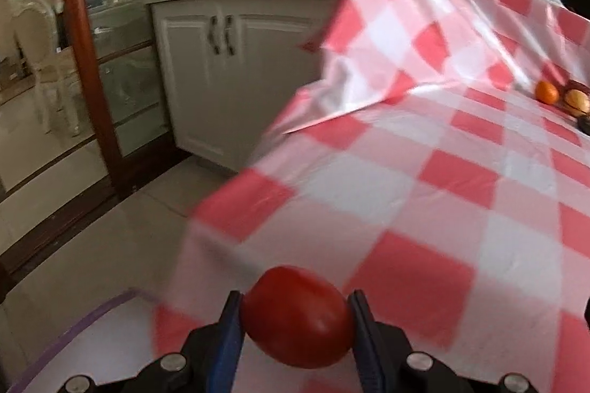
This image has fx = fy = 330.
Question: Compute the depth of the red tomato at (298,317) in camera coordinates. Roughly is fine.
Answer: 0.10 m

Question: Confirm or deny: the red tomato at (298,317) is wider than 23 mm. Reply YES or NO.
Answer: YES

